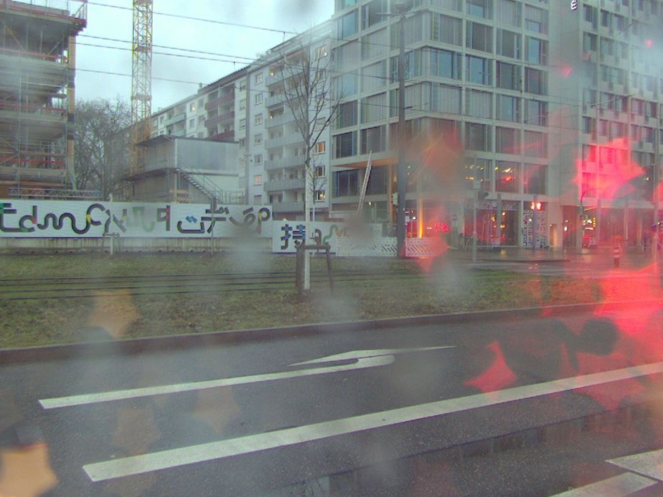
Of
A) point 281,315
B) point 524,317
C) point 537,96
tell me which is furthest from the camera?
point 537,96

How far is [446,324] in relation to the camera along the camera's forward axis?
917cm

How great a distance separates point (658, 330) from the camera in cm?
629

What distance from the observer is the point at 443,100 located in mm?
57976

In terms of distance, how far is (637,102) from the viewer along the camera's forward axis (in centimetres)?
7336

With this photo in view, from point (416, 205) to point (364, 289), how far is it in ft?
164

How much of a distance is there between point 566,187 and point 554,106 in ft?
27.6

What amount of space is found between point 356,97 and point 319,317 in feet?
187

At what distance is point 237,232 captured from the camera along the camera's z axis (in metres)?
38.8

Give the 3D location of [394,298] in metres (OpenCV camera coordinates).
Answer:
(1.10, 0.86, 11.17)

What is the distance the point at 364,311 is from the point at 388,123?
52.5 metres

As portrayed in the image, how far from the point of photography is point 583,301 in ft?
38.4

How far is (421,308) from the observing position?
32.0 feet

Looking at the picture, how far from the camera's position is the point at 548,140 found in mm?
66880

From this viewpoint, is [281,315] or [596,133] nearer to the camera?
[281,315]

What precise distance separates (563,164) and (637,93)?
46.7 feet

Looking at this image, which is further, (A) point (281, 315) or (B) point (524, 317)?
(B) point (524, 317)

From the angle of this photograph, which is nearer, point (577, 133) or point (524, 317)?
point (524, 317)

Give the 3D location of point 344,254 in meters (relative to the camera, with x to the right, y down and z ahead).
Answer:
(0.55, 0.26, 28.41)

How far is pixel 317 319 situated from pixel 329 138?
67.7 m

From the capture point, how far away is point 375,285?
46.4ft

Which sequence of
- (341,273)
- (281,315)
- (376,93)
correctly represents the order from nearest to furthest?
(281,315), (341,273), (376,93)

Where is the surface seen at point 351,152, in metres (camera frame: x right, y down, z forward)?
(1.98, -9.66, 64.10)
